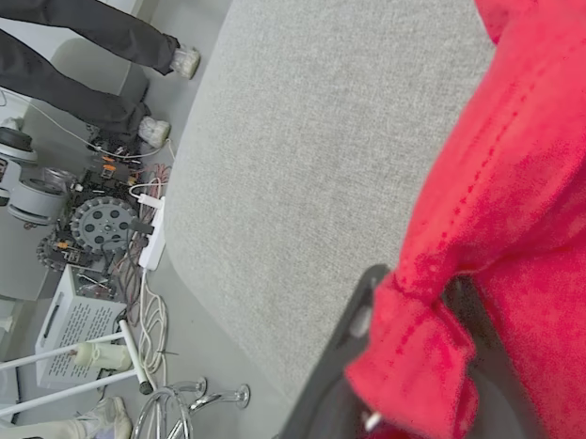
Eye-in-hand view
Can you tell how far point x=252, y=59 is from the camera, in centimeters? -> approximately 36.8 cm
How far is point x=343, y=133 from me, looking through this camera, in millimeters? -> approximately 240 mm
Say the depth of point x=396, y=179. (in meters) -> approximately 0.198 m
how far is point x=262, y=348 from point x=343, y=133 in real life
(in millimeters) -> approximately 133 mm
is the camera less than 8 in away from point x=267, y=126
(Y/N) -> N
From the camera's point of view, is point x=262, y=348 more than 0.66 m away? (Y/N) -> N
